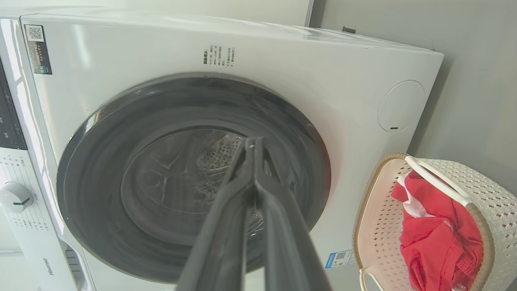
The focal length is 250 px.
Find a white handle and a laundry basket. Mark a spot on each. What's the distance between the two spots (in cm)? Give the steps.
White handle: at (461, 199), depth: about 32.1 cm
Laundry basket: at (506, 223), depth: about 31.3 cm
Offset across the image: about 6.6 cm
Depth offset = 32.1 - 31.3 = 0.8 cm
Straight-line distance = sqrt(offset across the image^2 + depth offset^2) = sqrt(6.6^2 + 0.8^2) = 6.6 cm
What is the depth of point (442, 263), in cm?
39.8
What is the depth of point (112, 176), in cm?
42.8
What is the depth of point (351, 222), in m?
0.606
